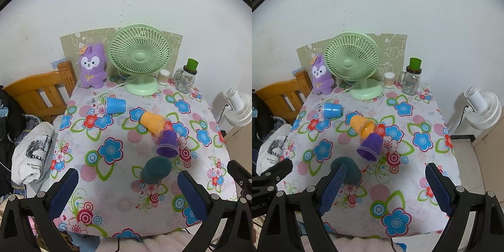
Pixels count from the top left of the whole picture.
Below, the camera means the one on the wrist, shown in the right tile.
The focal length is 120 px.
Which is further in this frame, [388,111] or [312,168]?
[388,111]

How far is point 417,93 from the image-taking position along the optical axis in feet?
1.953

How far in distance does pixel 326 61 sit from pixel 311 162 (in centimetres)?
39.0

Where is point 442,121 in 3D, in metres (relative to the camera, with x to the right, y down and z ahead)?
(0.285, -0.023, 0.477)

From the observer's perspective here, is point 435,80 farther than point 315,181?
Yes

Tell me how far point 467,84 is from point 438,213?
0.807 meters

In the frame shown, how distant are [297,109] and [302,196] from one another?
0.945 metres

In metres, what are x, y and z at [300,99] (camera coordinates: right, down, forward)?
(-0.575, -0.200, 0.731)

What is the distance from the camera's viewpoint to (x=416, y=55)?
53.4cm

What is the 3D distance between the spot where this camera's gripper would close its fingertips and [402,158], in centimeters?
27.3

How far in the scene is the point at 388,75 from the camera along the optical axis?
57.6 cm

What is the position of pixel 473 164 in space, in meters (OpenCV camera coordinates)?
(1.134, 0.449, 1.037)

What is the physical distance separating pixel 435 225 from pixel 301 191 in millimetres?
458

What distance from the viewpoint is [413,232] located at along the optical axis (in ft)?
0.754

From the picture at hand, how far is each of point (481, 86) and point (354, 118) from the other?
91.9 centimetres

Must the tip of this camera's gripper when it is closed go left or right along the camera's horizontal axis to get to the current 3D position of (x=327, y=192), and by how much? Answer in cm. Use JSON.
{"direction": "left", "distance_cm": 4.8}

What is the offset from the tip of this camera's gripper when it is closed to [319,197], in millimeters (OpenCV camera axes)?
(-51, 5, -61)

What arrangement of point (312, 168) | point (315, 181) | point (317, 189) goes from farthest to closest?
point (312, 168) → point (315, 181) → point (317, 189)

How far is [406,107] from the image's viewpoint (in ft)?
1.738

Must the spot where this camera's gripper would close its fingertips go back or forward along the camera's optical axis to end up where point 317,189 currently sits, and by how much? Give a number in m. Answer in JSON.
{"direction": "back", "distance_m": 0.055}

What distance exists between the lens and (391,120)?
1.589ft

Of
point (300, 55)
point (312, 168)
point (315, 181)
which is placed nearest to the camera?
point (315, 181)

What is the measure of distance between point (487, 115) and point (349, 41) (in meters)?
0.796

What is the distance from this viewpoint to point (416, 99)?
1.854ft

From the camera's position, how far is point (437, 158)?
37.5 cm

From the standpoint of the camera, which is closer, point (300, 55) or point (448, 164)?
point (448, 164)

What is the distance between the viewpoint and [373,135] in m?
0.380
